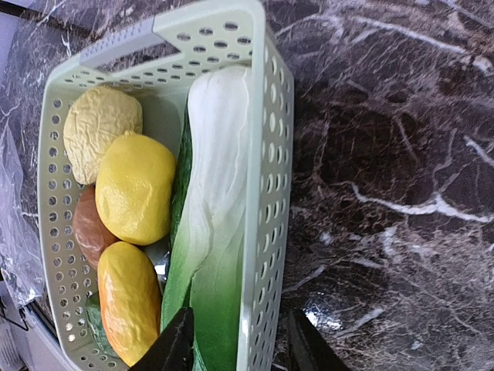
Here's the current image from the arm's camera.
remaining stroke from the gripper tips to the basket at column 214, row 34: 9 cm.
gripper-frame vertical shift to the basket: Up: 11 cm.
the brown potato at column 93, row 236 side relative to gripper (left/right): Left.
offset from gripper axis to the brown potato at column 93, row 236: Left: 12 cm, down: 3 cm.
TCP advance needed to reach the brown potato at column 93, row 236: 9 cm.
